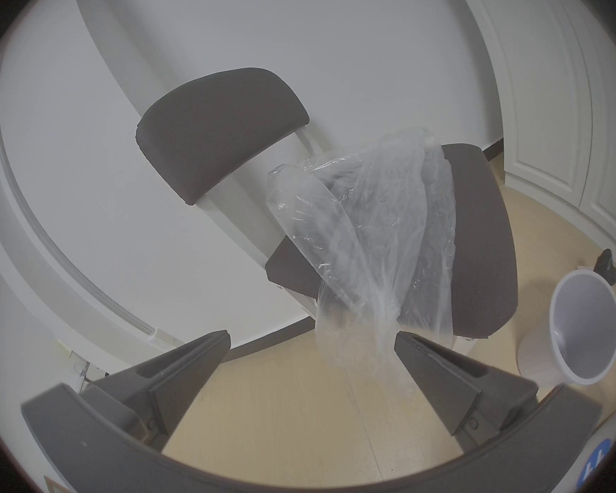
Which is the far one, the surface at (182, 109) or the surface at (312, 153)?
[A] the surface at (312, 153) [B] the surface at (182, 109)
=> [A] the surface at (312, 153)
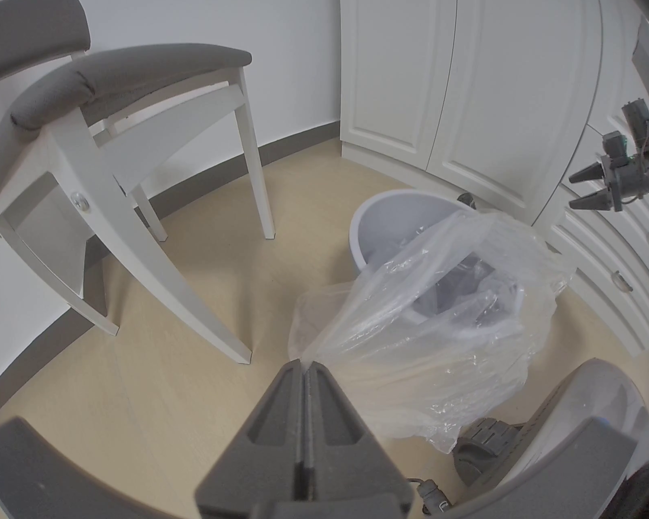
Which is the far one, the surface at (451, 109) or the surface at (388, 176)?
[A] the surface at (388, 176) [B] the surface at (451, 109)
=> [A] the surface at (388, 176)
